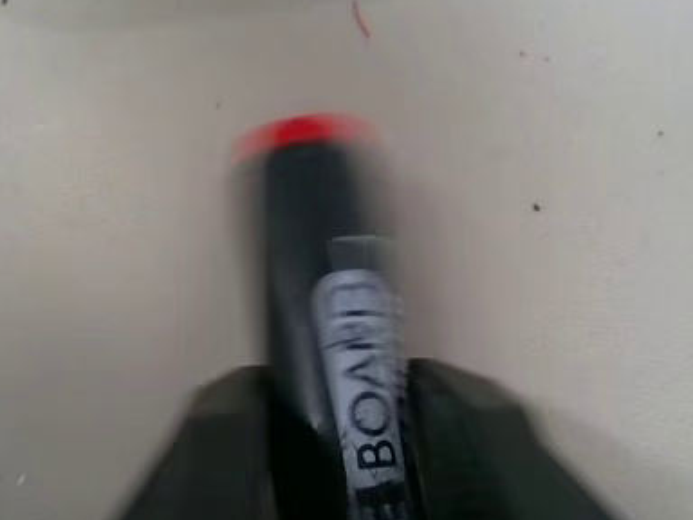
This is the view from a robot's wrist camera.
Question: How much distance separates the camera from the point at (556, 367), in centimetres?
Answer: Close to 10.4 cm.

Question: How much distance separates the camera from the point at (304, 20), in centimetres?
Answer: Close to 12.3 cm.

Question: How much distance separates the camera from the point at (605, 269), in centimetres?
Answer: Close to 10.9 cm.

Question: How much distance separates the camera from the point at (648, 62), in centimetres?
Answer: Close to 12.3 cm.

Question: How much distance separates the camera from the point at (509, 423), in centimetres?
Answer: Close to 7.5 cm.

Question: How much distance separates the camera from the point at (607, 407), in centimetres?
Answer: Close to 10.2 cm.

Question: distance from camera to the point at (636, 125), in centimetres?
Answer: I'd say 11.9 cm.

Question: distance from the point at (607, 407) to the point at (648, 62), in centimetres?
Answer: 5.8 cm or so.

